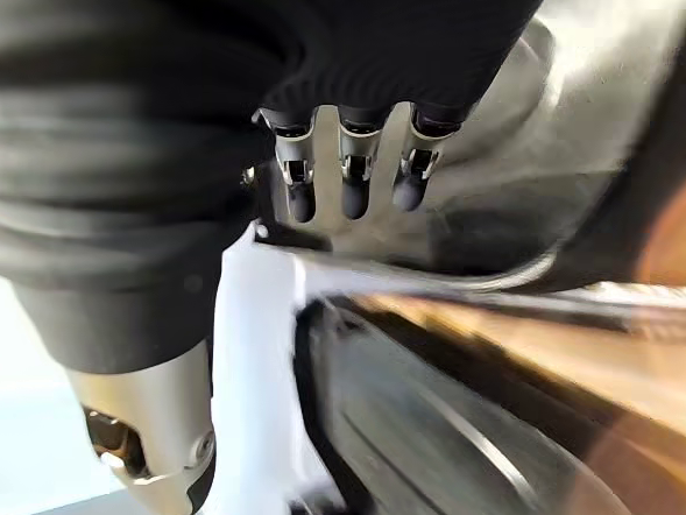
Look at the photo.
Input: Taking the spot at (132,296) as the closer one, how much farther is the spot at (631,47)? Give it in mm. Number only.
Output: 84
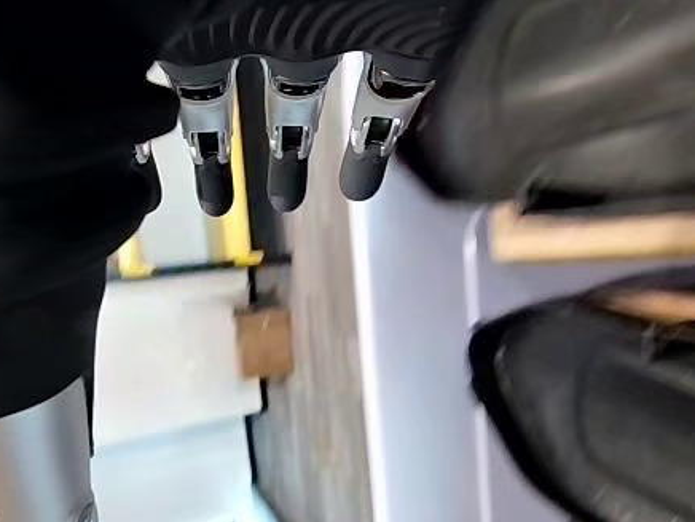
Input: Taking the spot at (88,401) as the closer one, how much farther is the spot at (560,131)? Give it in mm. Number only.
Output: 248
